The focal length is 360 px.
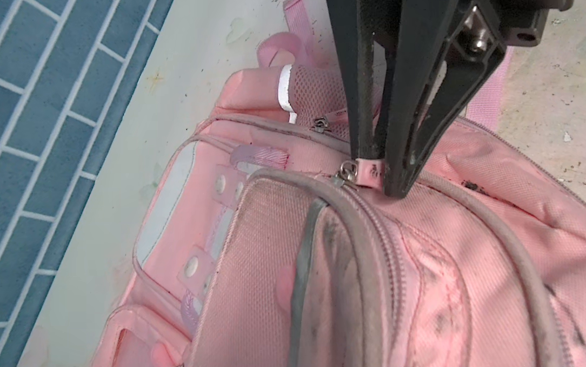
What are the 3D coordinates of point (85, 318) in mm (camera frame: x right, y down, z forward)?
(-224, 140, 464)

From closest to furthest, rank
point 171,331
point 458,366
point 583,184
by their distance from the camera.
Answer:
point 458,366 → point 583,184 → point 171,331

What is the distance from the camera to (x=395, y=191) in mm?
140

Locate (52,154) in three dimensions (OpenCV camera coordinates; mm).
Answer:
(-291, -35, 527)

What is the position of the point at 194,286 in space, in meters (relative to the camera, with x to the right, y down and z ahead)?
(-0.067, 0.069, 0.284)

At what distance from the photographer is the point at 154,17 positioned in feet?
1.93

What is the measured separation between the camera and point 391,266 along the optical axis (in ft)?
0.29

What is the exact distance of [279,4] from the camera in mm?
436

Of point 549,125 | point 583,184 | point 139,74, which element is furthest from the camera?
point 139,74

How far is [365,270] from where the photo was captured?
88 mm

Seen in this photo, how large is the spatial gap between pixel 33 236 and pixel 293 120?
1.431 ft

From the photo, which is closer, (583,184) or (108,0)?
(583,184)

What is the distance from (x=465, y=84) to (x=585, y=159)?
139 mm

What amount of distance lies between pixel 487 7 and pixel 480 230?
79 mm

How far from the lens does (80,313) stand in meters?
0.47

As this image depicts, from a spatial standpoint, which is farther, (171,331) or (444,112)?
(171,331)

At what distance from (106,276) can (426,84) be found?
0.44 meters

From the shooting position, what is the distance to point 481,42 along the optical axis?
0.443 ft

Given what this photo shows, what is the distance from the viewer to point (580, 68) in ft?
0.74

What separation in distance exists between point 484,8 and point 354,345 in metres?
0.12

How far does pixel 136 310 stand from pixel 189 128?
0.21 meters

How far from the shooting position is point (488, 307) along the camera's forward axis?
0.308 ft
